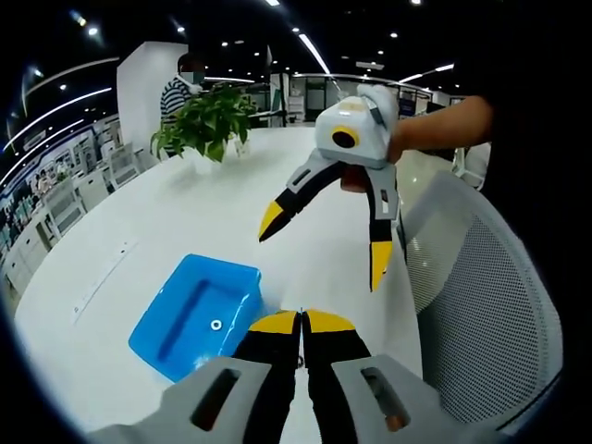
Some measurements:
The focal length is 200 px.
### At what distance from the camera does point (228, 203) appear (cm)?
Roughly 48.3 centimeters from the viewpoint.

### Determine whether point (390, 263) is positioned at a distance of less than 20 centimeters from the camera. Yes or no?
No

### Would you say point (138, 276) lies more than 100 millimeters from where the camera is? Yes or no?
Yes

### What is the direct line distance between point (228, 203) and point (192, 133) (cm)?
About 28.7 centimeters, straight-line.

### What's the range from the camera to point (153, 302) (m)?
Roughly 0.175 meters.

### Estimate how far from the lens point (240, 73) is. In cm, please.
Somewhere near 404.5 centimeters.

